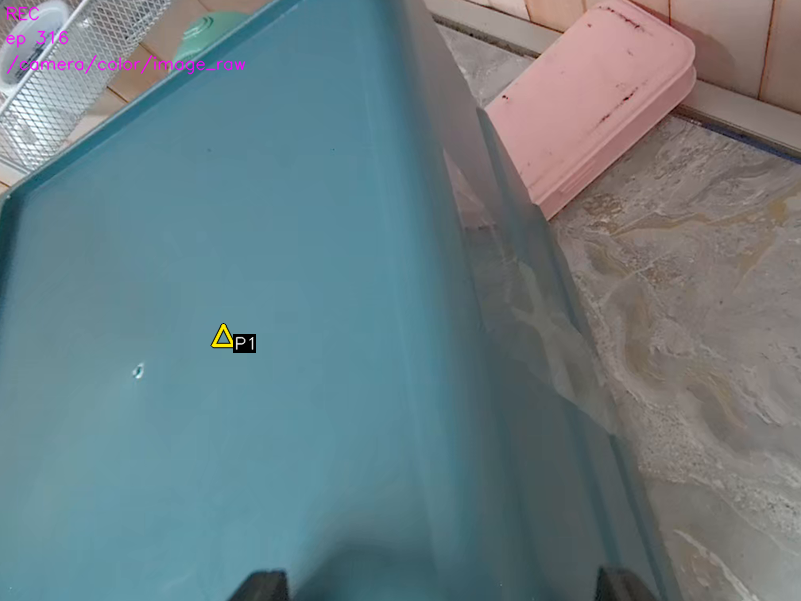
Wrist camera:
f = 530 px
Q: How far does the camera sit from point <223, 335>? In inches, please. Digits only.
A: 5.1
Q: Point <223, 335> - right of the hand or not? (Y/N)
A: N.
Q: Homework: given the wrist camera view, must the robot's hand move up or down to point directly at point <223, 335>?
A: up
